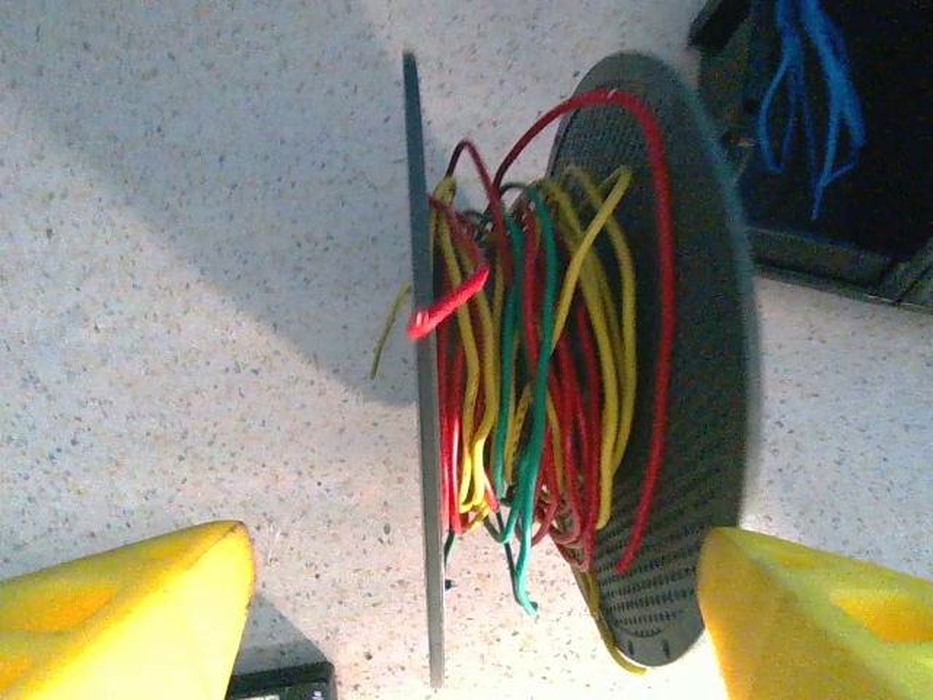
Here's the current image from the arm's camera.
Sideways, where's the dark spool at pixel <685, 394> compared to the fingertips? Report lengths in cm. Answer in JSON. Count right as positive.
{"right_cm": 5.0}
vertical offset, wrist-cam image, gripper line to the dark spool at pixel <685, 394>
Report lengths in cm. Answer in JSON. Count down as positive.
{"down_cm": -0.2}
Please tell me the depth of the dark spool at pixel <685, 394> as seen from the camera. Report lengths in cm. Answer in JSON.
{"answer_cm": 13.4}
